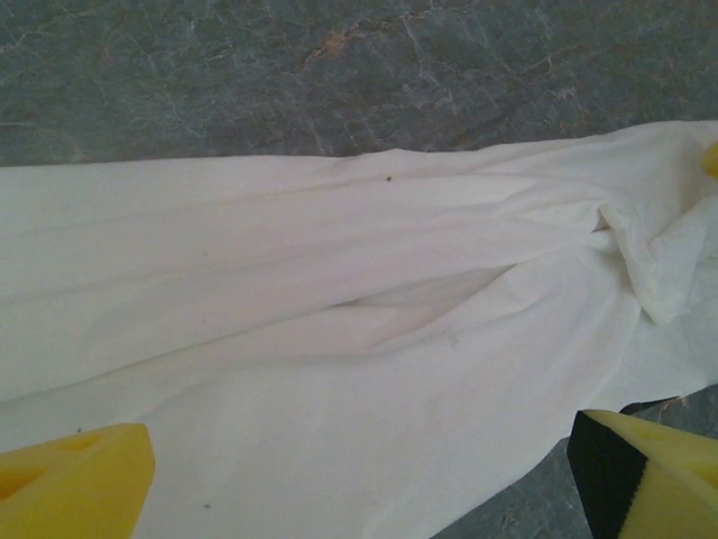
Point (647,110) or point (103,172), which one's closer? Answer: point (103,172)
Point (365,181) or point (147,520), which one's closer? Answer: point (147,520)
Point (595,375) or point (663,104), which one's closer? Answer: point (595,375)
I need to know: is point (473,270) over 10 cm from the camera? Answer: yes
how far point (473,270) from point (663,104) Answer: 32.0 cm
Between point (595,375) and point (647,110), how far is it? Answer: 27.1 cm
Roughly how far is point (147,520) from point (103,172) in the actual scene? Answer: 14.2 cm
